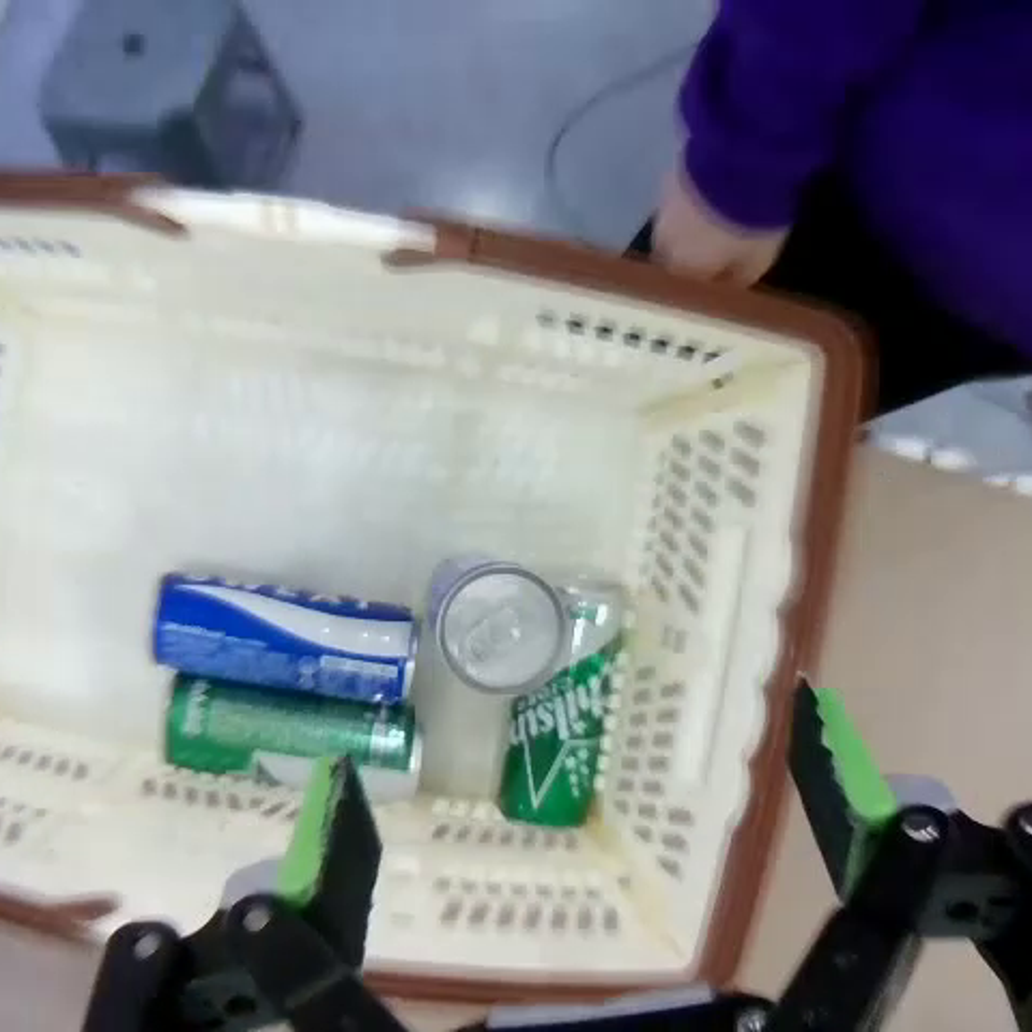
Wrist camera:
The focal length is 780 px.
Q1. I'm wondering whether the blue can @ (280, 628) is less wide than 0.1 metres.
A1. Yes

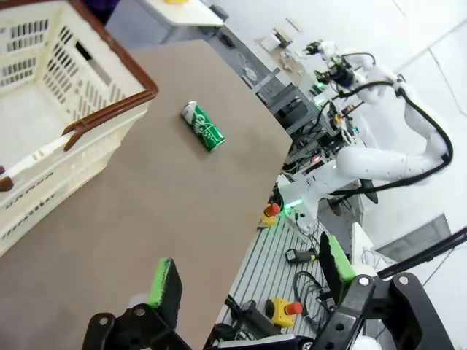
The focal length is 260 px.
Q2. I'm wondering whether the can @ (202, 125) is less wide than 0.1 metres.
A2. Yes

